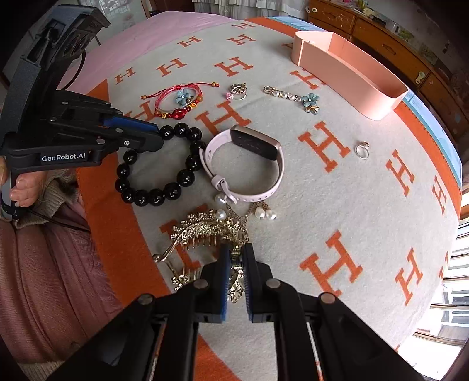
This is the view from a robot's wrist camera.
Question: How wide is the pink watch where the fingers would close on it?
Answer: 6.1 centimetres.

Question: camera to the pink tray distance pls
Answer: 13.2 centimetres.

